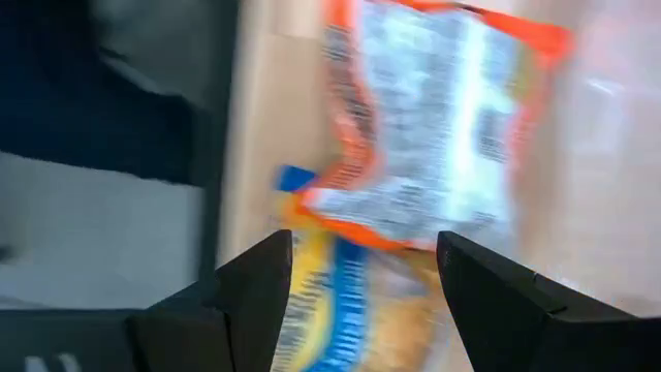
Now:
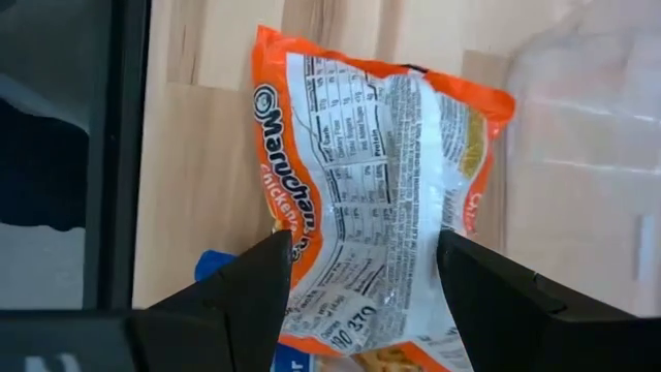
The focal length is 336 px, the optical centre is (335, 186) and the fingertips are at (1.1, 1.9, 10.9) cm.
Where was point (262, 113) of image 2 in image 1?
[331, 48]
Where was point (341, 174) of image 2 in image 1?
[398, 95]
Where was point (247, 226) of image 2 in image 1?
[318, 144]
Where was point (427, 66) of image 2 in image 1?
[483, 8]
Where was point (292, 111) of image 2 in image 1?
[359, 45]
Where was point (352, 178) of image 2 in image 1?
[406, 100]
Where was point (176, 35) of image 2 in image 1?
out of view
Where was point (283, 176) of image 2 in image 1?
[348, 100]
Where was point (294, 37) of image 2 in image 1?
out of view
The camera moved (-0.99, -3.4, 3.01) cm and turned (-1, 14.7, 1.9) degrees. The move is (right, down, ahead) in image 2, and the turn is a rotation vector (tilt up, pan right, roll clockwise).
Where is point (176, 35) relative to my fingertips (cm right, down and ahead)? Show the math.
In image 1: out of view, so can't triangulate
Depth ≈ 13.7 cm
Right of the camera = (x - centre x) * depth / focal length = (176 - 335) * 13.7 / 336 = -6.5 cm
Down from the camera = (y - centre y) * depth / focal length = (35 - 186) * 13.7 / 336 = -6.2 cm
Offset = (right, down, depth) - fingertips = (-6.5, -6.2, 13.7) - (1.1, 1.9, 10.9) = (-7.6, -8.1, 2.8) cm
Is that point where the fingertips would close? no
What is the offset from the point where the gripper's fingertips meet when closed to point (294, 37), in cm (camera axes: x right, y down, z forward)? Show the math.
In image 1: out of view, so can't triangulate
Depth ≈ 13.3 cm
Right of the camera = (x - centre x) * depth / focal length = (294 - 335) * 13.3 / 336 = -1.6 cm
Down from the camera = (y - centre y) * depth / focal length = (37 - 186) * 13.3 / 336 = -5.9 cm
Offset = (right, down, depth) - fingertips = (-1.6, -5.9, 13.3) - (1.1, 1.9, 10.9) = (-2.7, -7.8, 2.4) cm
Is that point where the fingertips would close? no
